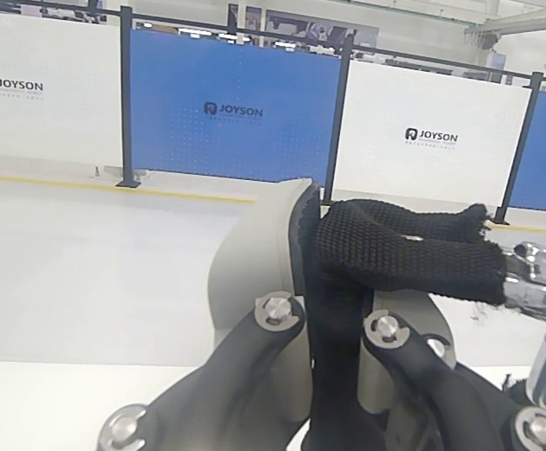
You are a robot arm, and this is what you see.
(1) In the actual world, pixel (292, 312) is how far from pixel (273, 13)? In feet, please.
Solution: 21 feet
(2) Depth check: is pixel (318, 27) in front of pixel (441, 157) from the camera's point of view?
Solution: no
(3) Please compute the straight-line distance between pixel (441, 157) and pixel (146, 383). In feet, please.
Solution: 9 feet
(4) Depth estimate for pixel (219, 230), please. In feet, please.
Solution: 8 feet
